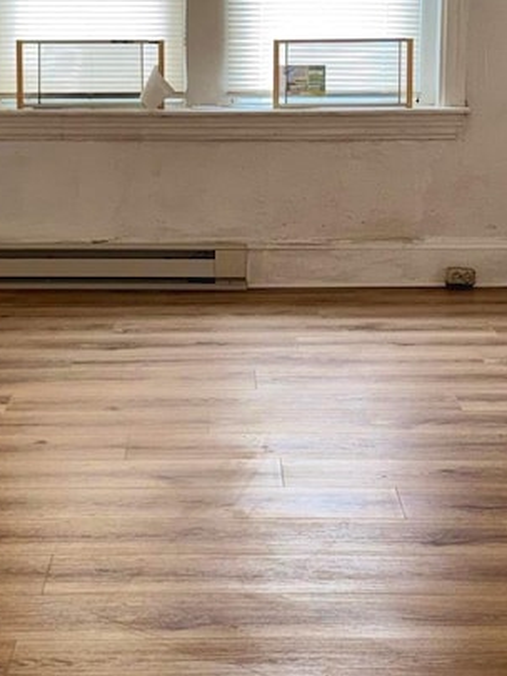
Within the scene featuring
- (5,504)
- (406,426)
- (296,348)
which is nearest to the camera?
(5,504)

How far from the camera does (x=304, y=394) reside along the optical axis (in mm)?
3372

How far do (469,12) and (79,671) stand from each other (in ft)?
9.81

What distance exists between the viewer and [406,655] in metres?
2.18

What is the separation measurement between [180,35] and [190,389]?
5.16 feet

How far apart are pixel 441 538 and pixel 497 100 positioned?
87.8 inches

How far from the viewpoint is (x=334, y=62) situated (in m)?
4.26

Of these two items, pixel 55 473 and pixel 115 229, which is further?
pixel 115 229

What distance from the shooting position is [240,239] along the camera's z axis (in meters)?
4.40

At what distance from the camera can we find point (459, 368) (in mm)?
3616

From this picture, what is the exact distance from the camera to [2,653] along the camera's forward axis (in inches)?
84.1

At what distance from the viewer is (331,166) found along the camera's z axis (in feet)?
14.2

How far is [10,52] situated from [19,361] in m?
1.34

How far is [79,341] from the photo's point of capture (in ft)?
12.5

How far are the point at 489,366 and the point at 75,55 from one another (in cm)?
195

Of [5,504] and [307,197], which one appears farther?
[307,197]

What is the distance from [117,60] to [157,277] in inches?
34.2

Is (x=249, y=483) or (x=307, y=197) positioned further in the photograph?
(x=307, y=197)

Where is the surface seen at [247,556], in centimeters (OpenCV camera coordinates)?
(-2, 47, 249)

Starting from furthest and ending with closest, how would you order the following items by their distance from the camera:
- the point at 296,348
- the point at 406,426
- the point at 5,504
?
the point at 296,348 → the point at 406,426 → the point at 5,504

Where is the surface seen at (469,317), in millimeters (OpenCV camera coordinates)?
(781, -78, 4107)

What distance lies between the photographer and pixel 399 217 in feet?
14.5

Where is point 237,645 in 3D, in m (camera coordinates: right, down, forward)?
(-0.03, 0.57, 2.19)
